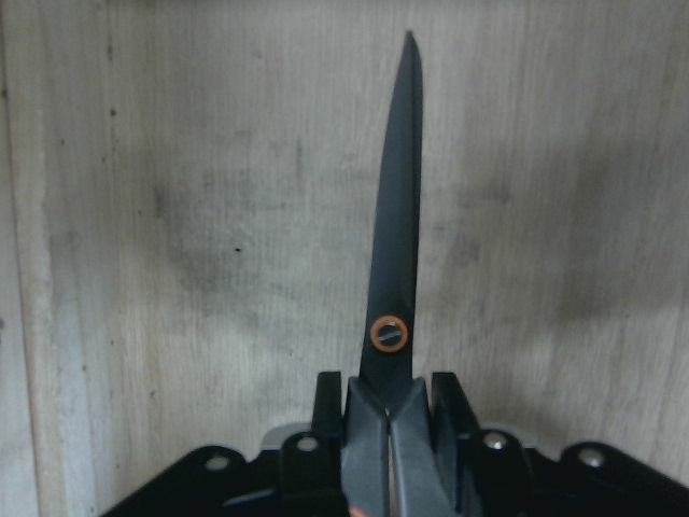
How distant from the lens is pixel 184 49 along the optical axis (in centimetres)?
16.3

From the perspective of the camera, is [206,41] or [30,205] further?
[206,41]

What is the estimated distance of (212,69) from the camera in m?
0.163

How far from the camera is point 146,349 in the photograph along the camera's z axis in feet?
0.587

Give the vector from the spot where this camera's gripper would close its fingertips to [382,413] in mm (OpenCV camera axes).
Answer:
(-3, -16, -25)

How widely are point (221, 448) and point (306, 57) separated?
0.120 metres

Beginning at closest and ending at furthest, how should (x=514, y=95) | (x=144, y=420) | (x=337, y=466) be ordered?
(x=337, y=466) < (x=514, y=95) < (x=144, y=420)

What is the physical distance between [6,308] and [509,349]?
0.154 metres

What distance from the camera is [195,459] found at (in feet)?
0.353

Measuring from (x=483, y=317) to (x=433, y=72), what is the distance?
8.3 centimetres

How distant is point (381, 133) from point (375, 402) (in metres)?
0.085

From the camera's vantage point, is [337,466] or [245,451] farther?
[245,451]

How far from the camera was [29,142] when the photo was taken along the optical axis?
13.4cm

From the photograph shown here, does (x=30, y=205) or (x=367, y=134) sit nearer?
(x=30, y=205)

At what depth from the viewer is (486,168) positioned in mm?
164

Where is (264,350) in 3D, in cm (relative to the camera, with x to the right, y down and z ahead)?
(-3.0, 3.3, 17.7)

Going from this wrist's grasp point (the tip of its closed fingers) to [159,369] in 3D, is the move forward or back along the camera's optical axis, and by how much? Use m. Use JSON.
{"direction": "forward", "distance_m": 0.019}

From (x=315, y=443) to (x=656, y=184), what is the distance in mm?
136

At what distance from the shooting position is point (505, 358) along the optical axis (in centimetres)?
17.5

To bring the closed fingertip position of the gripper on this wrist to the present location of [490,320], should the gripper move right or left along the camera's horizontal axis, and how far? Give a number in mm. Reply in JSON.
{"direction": "right", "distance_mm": 37}

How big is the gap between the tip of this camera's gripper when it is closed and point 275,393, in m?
0.044

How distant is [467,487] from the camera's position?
0.109m

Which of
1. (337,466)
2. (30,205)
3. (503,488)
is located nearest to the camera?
(503,488)

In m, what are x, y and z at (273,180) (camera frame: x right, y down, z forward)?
(-0.025, -0.026, 0.168)

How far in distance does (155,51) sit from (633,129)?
0.158 meters

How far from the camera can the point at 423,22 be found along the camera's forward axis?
158 millimetres

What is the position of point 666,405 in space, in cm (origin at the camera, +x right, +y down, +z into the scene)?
(11.3, 5.3, 17.7)
